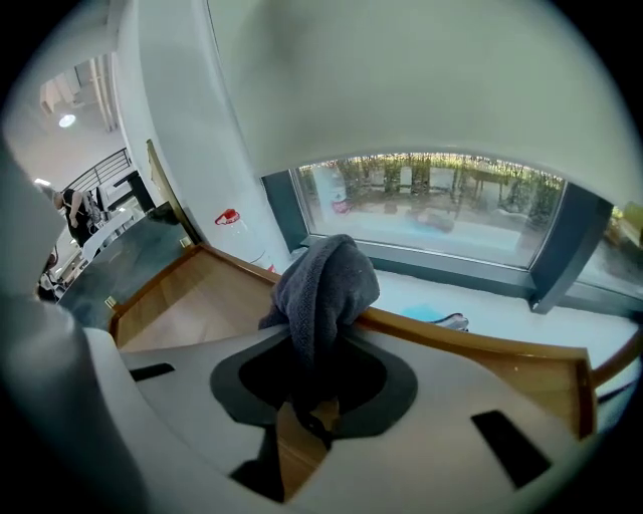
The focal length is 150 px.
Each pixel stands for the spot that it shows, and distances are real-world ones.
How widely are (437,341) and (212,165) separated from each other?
55.0 centimetres

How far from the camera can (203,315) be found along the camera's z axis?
0.523 ft

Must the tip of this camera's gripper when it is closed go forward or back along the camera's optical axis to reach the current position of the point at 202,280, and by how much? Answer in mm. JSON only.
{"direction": "forward", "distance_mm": 112}

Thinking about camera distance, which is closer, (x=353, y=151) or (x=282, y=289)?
(x=282, y=289)

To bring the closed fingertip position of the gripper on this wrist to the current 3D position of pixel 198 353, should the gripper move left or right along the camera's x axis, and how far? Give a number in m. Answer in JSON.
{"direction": "left", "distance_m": 0.049}

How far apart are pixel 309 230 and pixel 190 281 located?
52.8 cm

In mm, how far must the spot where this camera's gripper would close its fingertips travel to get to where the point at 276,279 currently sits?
82

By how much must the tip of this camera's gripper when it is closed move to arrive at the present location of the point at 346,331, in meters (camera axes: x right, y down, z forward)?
(0.024, -0.002, -0.018)

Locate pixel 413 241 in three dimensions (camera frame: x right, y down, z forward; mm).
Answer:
(332, -39, 486)

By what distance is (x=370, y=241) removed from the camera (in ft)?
1.810

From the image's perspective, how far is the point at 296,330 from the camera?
82 mm

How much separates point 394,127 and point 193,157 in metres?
0.459

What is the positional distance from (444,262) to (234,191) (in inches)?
26.38

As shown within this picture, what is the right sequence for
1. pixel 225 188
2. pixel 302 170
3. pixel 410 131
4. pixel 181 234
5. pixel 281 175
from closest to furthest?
pixel 410 131 → pixel 181 234 → pixel 225 188 → pixel 281 175 → pixel 302 170

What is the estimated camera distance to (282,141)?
0.985 ft

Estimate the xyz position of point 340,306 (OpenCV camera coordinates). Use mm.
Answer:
(13, 36, 97)

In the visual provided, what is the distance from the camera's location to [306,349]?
0.080 meters

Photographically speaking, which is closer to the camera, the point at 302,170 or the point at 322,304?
the point at 322,304

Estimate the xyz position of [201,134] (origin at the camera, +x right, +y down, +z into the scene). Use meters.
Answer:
(-0.318, -0.318, 0.278)

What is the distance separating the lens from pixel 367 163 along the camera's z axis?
1.434ft

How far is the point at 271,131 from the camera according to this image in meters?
0.296

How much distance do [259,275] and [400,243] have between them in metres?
0.481

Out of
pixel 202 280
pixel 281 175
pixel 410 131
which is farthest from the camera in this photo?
pixel 281 175

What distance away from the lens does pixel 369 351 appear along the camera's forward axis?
0.067m

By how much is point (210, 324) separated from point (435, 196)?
1.982 feet

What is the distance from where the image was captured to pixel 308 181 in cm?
60.8

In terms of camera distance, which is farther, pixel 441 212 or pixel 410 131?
pixel 441 212
